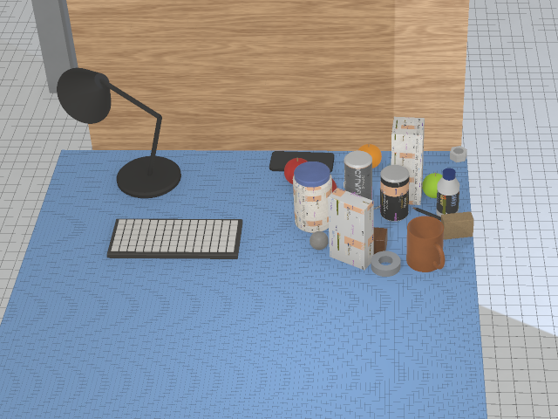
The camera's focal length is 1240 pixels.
open gripper how much for the can @ 394,193? Give it in meters. 0.06 meters
Estimate how far the bottle @ 447,193 lies from the keyboard @ 175,238 in the physical scene. Give it in meters. 0.63 meters
wondering how long the can @ 394,193 is
Give it in meters. 0.13 meters
In this image, is the bottle narrower than 0.1 meters? yes
What's the depth to the keyboard? Give it in meters. 2.85 meters
How far does the keyboard extend at its longest? Give it in meters. 0.30 meters
